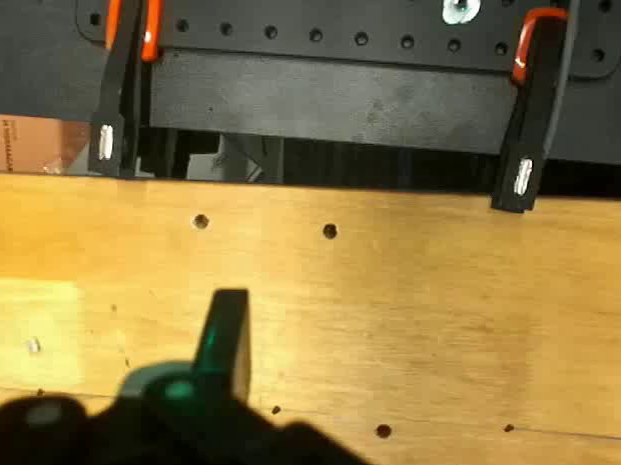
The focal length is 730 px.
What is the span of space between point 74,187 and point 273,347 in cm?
17.0

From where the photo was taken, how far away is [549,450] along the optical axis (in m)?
0.465

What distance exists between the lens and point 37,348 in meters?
0.510

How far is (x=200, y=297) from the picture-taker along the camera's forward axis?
0.490 metres

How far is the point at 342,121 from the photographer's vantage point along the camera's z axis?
46.2cm

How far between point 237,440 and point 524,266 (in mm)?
392

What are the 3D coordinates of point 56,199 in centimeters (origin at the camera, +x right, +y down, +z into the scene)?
(-17.0, -2.2, 49.8)

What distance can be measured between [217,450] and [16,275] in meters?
0.454

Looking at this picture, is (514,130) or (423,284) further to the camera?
(423,284)

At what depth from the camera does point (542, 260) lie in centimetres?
45.7

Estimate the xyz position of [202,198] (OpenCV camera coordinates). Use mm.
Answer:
(-70, -22, 484)

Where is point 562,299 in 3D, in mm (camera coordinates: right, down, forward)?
(158, 42, 458)

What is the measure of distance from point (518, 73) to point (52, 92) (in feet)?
0.961

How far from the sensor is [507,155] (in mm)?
422

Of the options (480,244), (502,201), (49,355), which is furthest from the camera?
(49,355)

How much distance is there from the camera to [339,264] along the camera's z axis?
47.5cm

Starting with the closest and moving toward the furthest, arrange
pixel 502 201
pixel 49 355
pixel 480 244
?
1. pixel 502 201
2. pixel 480 244
3. pixel 49 355

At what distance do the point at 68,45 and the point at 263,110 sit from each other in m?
0.134

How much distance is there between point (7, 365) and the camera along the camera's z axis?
51.5 centimetres

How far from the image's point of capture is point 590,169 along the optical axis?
0.480 meters

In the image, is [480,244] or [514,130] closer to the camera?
[514,130]

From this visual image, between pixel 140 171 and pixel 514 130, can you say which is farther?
pixel 140 171

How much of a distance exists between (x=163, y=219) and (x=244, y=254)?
59 millimetres
